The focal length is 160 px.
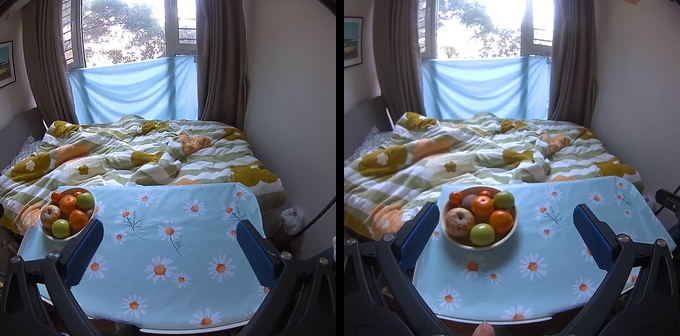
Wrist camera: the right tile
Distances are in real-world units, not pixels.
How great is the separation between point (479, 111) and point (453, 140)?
0.714m

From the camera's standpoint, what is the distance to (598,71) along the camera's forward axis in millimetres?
1114

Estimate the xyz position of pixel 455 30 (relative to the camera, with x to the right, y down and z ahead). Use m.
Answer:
(-0.538, -1.314, 1.036)

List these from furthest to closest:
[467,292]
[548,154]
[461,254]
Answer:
[548,154] > [461,254] > [467,292]

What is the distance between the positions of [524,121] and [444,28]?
125.8 cm

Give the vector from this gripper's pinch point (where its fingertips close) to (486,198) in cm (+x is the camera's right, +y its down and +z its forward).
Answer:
(-5.9, 4.9, 25.5)

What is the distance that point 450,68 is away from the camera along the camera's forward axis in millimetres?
1244

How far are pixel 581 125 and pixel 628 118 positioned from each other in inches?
25.92

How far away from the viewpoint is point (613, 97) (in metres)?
1.014

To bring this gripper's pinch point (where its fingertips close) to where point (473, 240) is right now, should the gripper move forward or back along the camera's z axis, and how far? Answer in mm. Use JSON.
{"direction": "forward", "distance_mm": 180}

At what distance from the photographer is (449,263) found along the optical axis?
0.299m

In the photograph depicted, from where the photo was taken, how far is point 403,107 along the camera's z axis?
1177 millimetres

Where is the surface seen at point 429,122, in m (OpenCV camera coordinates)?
(-0.582, -0.319, 0.980)

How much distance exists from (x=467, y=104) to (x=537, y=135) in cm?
84.1

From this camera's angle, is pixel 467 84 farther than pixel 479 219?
Yes

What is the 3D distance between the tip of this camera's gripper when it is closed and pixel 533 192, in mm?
371

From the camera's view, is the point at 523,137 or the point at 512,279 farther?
the point at 523,137

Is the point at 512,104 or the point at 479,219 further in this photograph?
the point at 512,104

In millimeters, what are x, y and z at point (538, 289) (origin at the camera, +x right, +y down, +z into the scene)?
(57, 258, 262)

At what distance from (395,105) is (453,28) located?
3.154 ft

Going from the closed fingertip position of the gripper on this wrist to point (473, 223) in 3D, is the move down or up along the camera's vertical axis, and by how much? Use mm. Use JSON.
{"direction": "down", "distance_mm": 100}

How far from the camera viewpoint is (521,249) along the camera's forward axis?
1.133 ft

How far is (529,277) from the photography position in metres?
0.288

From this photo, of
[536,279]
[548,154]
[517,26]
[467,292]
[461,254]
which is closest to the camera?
[467,292]

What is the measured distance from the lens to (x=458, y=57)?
1.222 metres

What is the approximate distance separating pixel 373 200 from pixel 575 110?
5.881 feet

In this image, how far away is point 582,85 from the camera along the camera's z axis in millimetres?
1301
